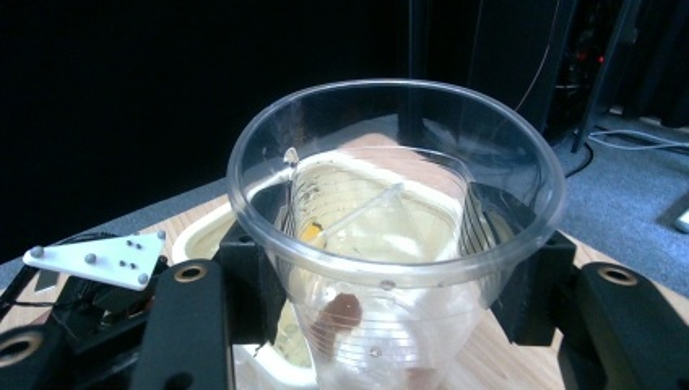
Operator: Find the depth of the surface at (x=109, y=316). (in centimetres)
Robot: 26.5 centimetres
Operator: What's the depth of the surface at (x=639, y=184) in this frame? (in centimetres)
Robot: 134.0 centimetres
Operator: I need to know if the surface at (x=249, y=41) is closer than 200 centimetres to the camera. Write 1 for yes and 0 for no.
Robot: 1
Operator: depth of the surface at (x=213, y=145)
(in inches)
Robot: 49.8 inches
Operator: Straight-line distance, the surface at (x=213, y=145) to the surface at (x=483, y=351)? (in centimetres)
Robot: 116.7 centimetres
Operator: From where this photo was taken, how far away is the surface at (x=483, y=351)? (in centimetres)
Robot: 30.7 centimetres
